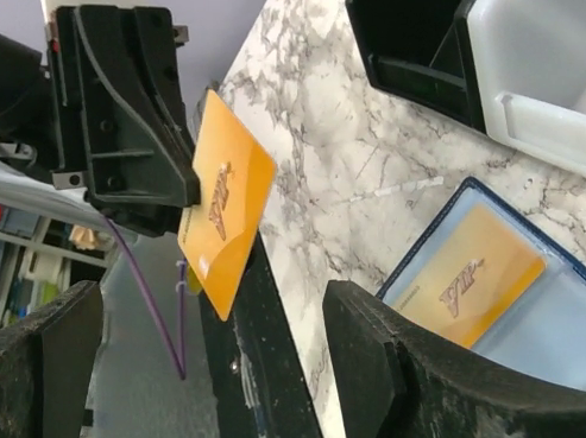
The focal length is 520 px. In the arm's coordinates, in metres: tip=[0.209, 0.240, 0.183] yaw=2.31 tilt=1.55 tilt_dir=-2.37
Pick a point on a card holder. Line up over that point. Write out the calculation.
Card holder: at (572, 336)
Spot straight below the gripper: (565, 388)
Gap right in the image ~ 0.018 m
Gap up in the image ~ 0.014 m
Image right, in the arm's axes = (cos(yaw), sin(yaw)) = (cos(2.31), sin(2.31)) = (-0.674, 0.739)
Image up, in the arm's axes = (-sin(yaw), cos(yaw)) = (-0.739, -0.674)
Move = gap right * image right + gap up * image up = 0.018 * (-0.674, 0.739) + 0.014 * (-0.739, -0.674) = (-0.022, 0.004) m
New position = tip + move = (0.209, 0.240) + (-0.022, 0.004) = (0.187, 0.244) m
Distance to move = sqrt((-0.022)**2 + 0.004**2) = 0.022 m
Already lined up (within 0.02 m)? 0.022 >= 0.02, so no
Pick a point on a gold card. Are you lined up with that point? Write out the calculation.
Gold card: at (484, 267)
Spot straight below the gripper: (565, 388)
Gap right in the image ~ -0.010 m
Gap up in the image ~ 0.065 m
Image right, in the arm's axes = (cos(yaw), sin(yaw)) = (cos(2.31), sin(2.31)) = (-0.674, 0.739)
Image up, in the arm's axes = (-sin(yaw), cos(yaw)) = (-0.739, -0.674)
Move = gap right * image right + gap up * image up = -0.010 * (-0.674, 0.739) + 0.065 * (-0.739, -0.674) = (-0.041, -0.051) m
New position = tip + move = (0.209, 0.240) + (-0.041, -0.051) = (0.168, 0.189) m
Distance to move = sqrt((-0.041)**2 + (-0.051)**2) = 0.065 m
Lined up (within 0.02 m)? 0.065 >= 0.02, so no
